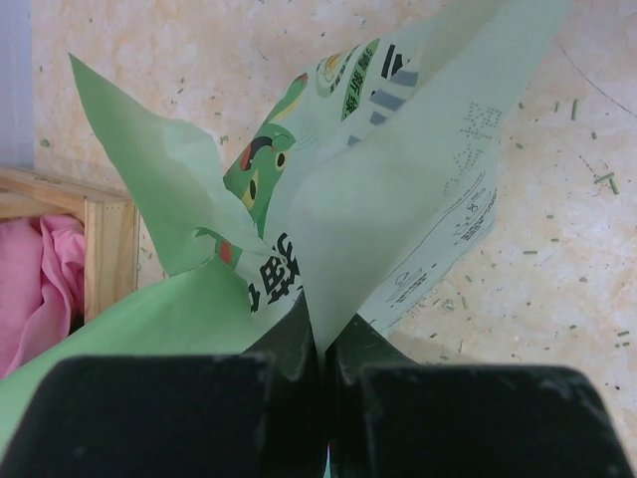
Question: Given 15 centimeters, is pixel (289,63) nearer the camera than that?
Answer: No.

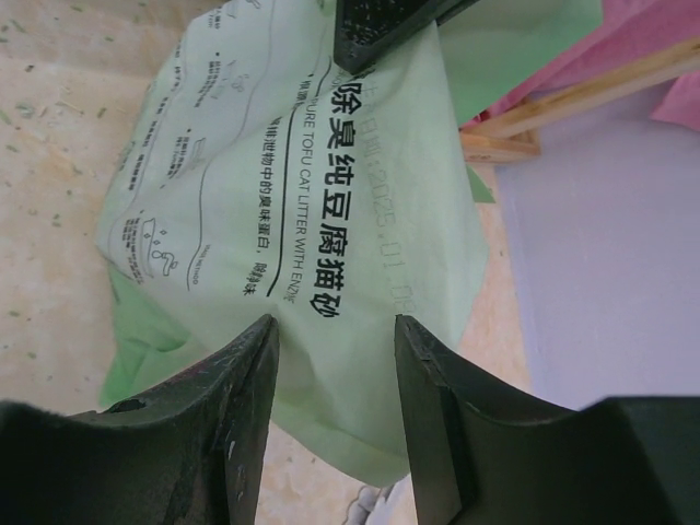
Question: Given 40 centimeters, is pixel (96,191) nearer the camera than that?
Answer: Yes.

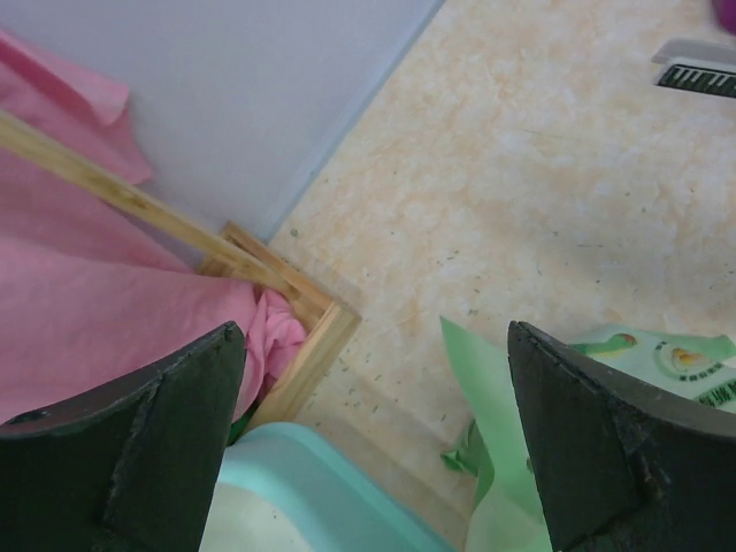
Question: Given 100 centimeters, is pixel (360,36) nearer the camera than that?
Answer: Yes.

